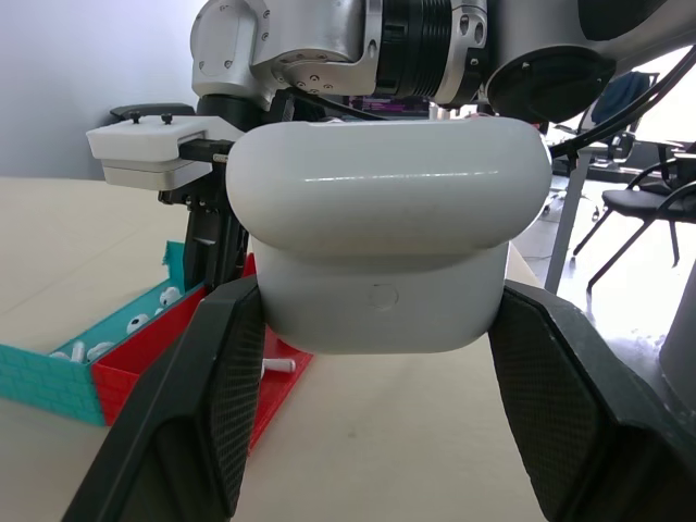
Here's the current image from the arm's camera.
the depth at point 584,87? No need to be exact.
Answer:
~9 inches.
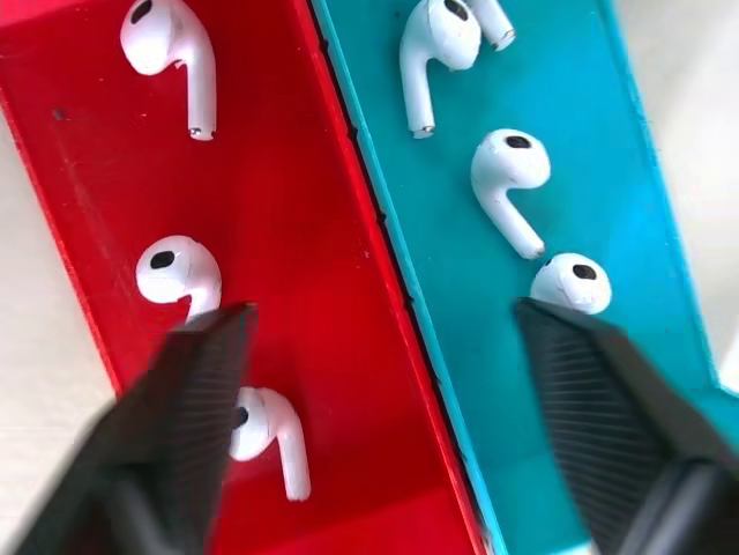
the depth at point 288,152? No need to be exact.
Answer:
~5 inches.
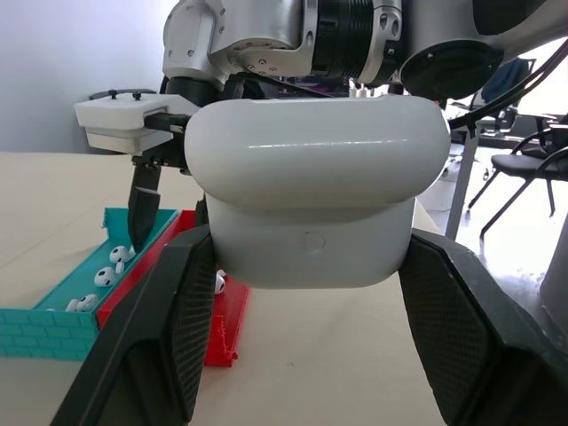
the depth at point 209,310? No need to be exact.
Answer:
~3 inches.
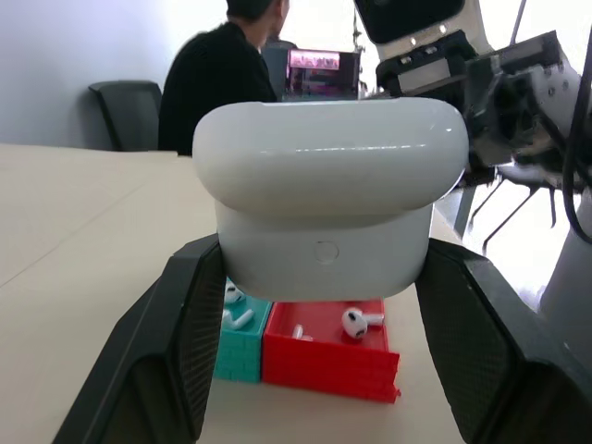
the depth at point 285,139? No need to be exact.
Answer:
~3 inches.
